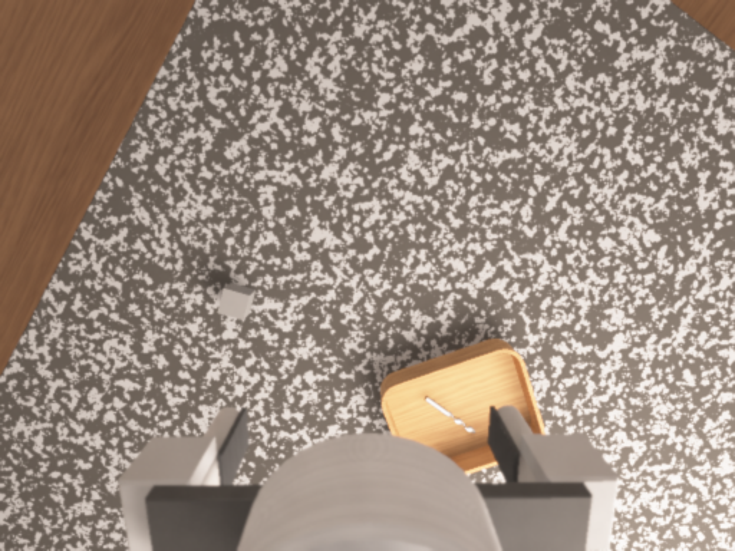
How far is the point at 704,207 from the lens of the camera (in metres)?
0.418

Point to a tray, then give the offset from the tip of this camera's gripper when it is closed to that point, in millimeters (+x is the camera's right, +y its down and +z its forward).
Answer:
[460, 401], offset (93, 70, 278)

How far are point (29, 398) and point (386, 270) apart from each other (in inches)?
14.89

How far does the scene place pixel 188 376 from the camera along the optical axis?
0.441 meters

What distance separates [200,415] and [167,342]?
0.270ft

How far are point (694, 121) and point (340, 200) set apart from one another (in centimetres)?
32.9

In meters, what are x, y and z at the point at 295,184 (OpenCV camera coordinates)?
(-0.067, -0.084, 0.408)

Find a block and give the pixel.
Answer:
(236, 302)

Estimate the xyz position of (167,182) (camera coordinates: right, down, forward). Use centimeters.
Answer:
(-18.3, -8.5, 40.6)

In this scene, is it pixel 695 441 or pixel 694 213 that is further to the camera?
pixel 695 441

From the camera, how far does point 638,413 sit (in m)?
0.457

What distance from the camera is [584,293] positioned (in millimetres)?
432

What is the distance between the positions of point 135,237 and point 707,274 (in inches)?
21.53

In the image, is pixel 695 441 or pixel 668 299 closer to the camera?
pixel 668 299

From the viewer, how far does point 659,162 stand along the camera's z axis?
1.343ft

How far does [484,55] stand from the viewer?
38.9 cm

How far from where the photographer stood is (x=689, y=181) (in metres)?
0.413

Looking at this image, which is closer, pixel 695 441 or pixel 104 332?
pixel 104 332

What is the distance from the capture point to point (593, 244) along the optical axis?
42.3 cm
